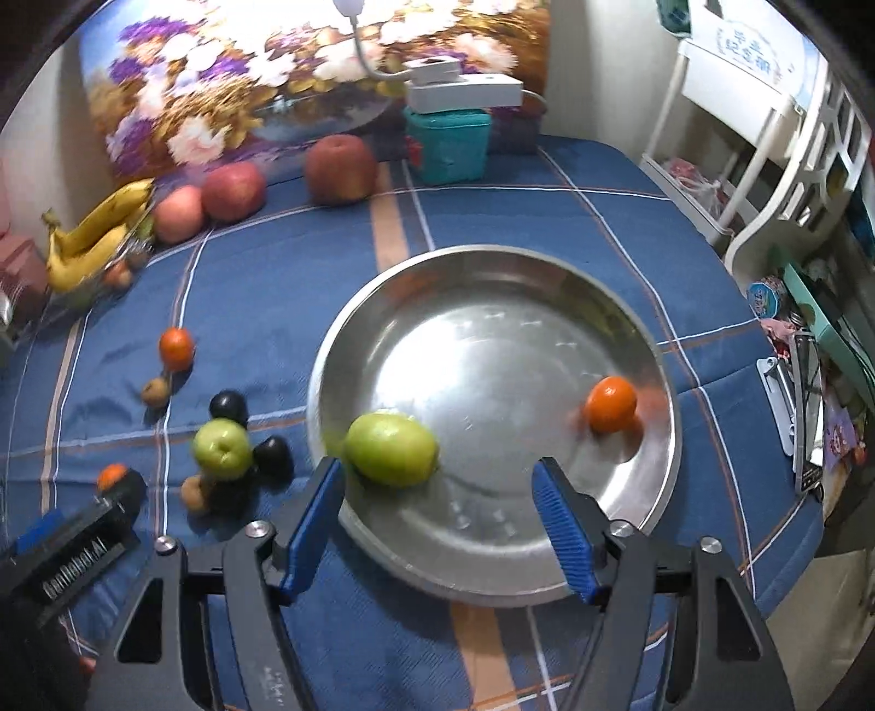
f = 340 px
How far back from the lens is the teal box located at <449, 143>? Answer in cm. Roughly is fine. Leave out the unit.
28

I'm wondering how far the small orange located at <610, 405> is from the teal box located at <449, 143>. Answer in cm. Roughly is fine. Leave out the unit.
28

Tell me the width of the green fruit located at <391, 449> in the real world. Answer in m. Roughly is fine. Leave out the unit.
0.05

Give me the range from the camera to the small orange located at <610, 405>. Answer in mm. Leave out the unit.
184

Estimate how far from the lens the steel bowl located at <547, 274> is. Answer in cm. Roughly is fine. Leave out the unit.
23

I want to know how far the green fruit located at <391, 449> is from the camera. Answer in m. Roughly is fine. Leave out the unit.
0.17

